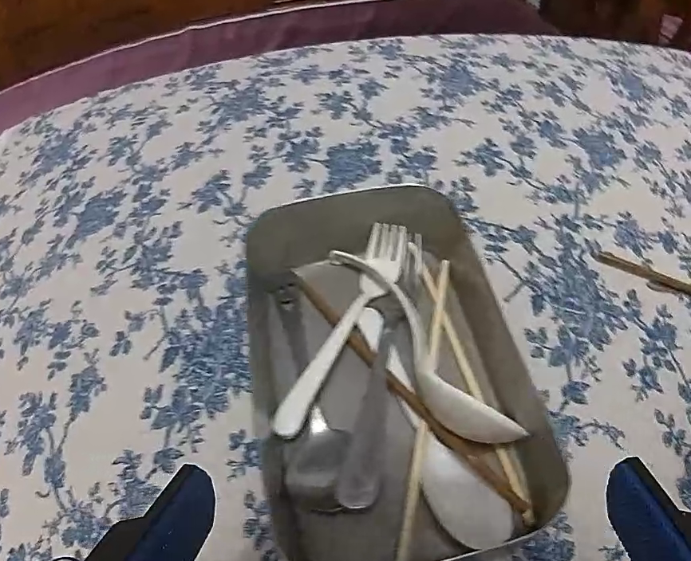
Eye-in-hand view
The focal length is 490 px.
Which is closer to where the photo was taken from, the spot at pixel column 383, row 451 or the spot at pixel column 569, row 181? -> I'd say the spot at pixel column 383, row 451.
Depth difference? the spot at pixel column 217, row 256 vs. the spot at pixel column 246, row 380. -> 2.7 inches.
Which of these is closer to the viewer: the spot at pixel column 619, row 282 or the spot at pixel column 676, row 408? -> The spot at pixel column 676, row 408.
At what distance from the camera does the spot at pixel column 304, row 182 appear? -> 15.4 inches.
